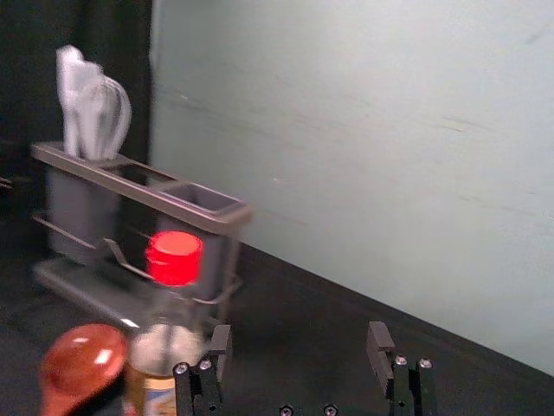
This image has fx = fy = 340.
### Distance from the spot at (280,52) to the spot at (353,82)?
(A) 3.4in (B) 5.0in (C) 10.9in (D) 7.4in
D

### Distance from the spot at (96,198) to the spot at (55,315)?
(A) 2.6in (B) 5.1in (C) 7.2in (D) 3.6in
B

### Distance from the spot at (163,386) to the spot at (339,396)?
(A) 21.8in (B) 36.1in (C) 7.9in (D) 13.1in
C

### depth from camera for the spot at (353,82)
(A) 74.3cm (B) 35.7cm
A

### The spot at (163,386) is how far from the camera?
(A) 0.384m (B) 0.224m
B

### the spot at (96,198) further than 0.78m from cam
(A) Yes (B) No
B

